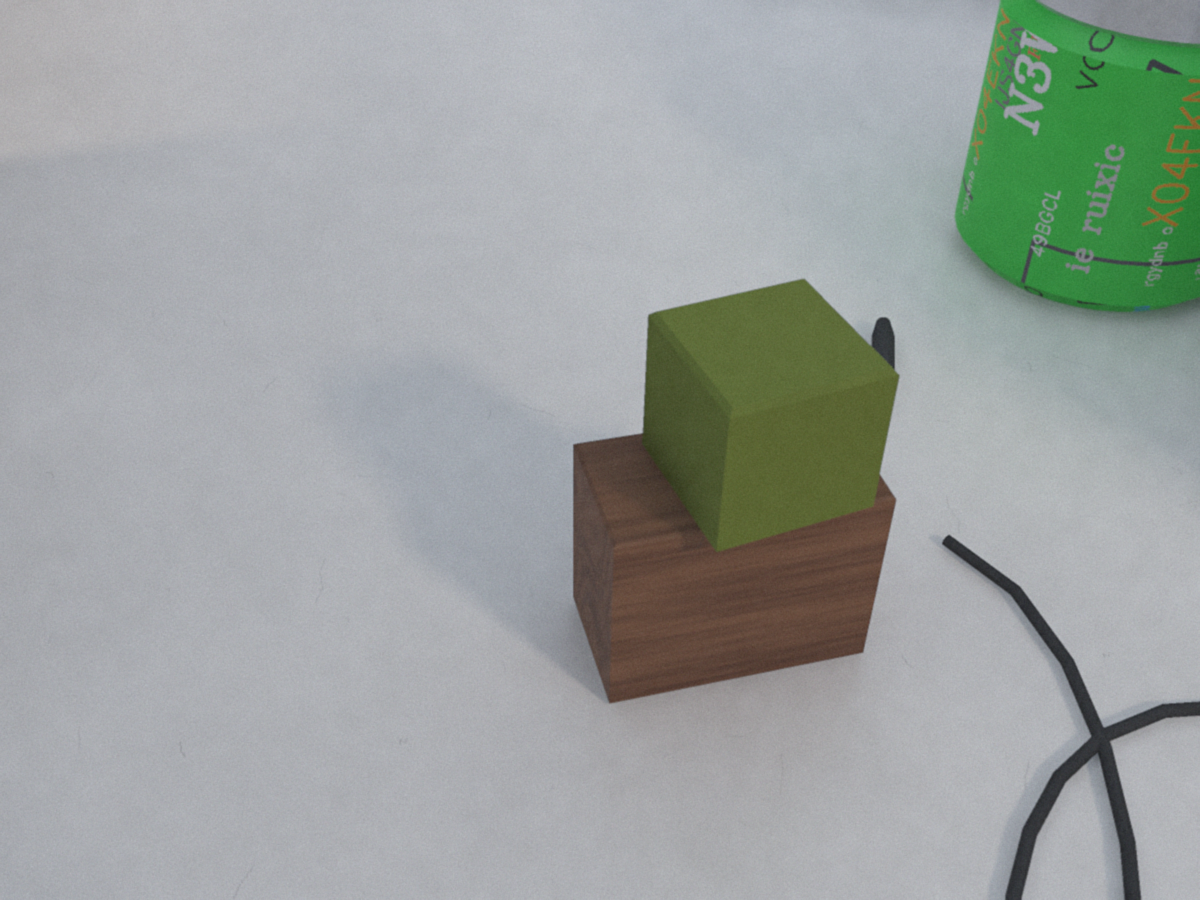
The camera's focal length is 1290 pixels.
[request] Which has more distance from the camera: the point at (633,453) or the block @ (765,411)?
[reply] point at (633,453)
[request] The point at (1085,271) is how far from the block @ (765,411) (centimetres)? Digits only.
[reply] 19.5
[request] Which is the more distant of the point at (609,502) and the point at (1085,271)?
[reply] point at (1085,271)
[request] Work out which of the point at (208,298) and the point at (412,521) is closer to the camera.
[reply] point at (412,521)
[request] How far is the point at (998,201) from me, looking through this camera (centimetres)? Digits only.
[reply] 38.2
